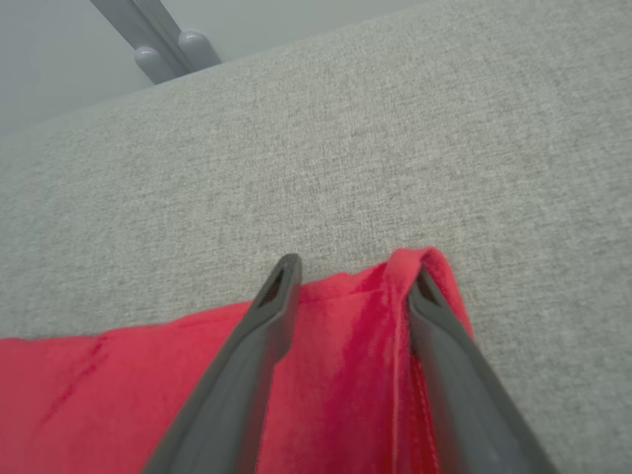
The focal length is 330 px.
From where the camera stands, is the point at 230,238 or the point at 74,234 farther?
the point at 74,234

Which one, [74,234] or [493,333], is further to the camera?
[74,234]

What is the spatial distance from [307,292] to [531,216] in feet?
0.253

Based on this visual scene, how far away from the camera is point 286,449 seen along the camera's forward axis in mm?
90

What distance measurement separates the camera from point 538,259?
0.095m

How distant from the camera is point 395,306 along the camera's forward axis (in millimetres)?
96

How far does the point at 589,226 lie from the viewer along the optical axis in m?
0.095

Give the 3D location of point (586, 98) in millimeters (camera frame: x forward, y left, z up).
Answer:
(112, -101, 52)

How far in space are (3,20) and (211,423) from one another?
0.585 metres

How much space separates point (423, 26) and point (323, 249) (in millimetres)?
125

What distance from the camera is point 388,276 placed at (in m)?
0.102

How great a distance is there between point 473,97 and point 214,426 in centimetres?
13.8

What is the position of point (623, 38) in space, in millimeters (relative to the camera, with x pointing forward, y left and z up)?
(120, -127, 82)

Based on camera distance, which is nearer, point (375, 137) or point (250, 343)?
point (250, 343)

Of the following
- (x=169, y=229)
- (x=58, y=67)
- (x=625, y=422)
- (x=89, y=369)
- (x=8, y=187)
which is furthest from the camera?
(x=58, y=67)

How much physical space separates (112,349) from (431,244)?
0.117 meters

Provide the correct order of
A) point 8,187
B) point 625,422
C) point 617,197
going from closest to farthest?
point 625,422, point 617,197, point 8,187

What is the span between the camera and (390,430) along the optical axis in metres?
0.084

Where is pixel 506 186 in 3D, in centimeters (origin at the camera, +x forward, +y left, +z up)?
(10.7, -6.5, 1.7)

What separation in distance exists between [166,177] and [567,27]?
19.0 centimetres

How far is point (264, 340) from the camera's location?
8.0 centimetres

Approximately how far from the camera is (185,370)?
10.6 cm

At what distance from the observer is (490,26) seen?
142 millimetres
